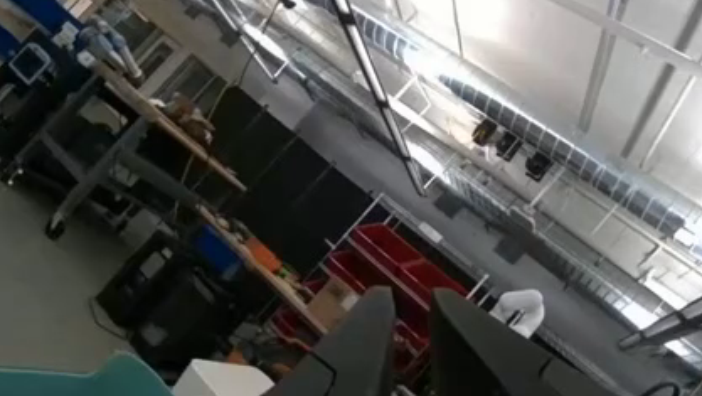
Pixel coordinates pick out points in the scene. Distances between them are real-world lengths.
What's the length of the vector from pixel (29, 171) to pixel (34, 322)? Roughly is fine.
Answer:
~1.6 metres
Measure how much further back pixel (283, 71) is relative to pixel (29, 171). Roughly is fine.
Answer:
~1.4 metres
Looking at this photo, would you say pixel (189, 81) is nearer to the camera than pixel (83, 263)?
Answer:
No
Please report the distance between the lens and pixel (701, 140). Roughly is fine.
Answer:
~3.0 metres
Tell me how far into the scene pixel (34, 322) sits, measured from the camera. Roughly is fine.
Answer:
~2.4 metres
